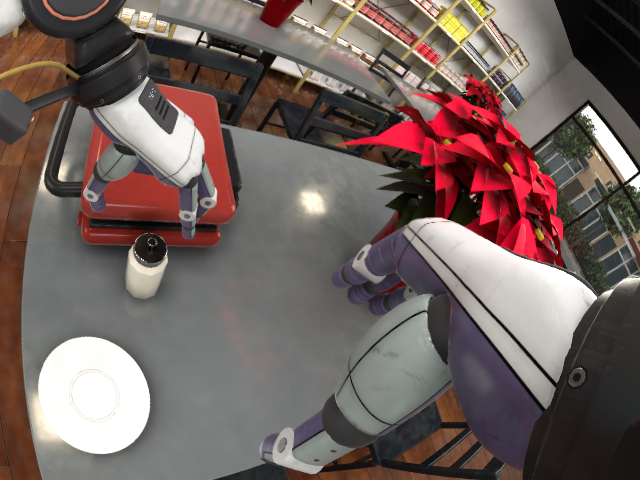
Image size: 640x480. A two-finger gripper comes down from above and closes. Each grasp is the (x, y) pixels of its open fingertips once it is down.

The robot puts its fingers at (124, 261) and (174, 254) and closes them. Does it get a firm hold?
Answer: Yes

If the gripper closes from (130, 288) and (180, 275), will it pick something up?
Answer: No

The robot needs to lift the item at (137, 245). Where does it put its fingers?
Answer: [[124, 249], [171, 263]]

